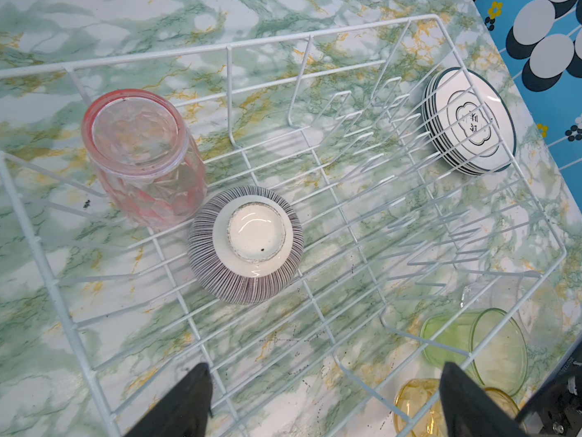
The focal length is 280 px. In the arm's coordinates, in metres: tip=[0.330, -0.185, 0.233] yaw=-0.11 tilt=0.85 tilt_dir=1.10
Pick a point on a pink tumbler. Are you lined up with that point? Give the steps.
Pink tumbler: pixel (143, 154)
Where the gripper would land if it went straight down: (242, 336)
Offset right in the picture: about -0.089 m
Offset up in the picture: about 0.117 m
Picture right, in the arm's axes = (cos(yaw), sin(yaw)) = (cos(-0.11), sin(-0.11)) = (0.994, -0.110)
Picture up, in the arm's axes = (-sin(yaw), cos(yaw)) = (0.110, 0.994)
Move = offset right * picture right + offset up * picture up = -0.089 * (0.994, -0.110) + 0.117 * (0.110, 0.994) = (-0.076, 0.126) m
New position = tip + move = (0.330, -0.185) + (-0.076, 0.126) = (0.254, -0.059) m
Distance to move = sqrt((-0.076)^2 + 0.126^2) = 0.147 m
Lined up (within 0.02 m)? 0.147 >= 0.02, so no
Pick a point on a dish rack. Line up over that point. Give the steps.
Dish rack: pixel (305, 123)
Where the gripper would land if it went straight down: (242, 336)
Offset right in the picture: about 0.062 m
Offset up in the picture: about 0.251 m
Picture right, in the arm's axes = (cos(yaw), sin(yaw)) = (cos(-0.11), sin(-0.11)) = (0.994, -0.110)
Picture up, in the arm's axes = (-sin(yaw), cos(yaw)) = (0.110, 0.994)
Move = offset right * picture right + offset up * picture up = 0.062 * (0.994, -0.110) + 0.251 * (0.110, 0.994) = (0.089, 0.243) m
New position = tip + move = (0.330, -0.185) + (0.089, 0.243) = (0.419, 0.058) m
Distance to move = sqrt(0.089^2 + 0.243^2) = 0.259 m
Lined up before the move (within 0.02 m)? 0.259 >= 0.02, so no
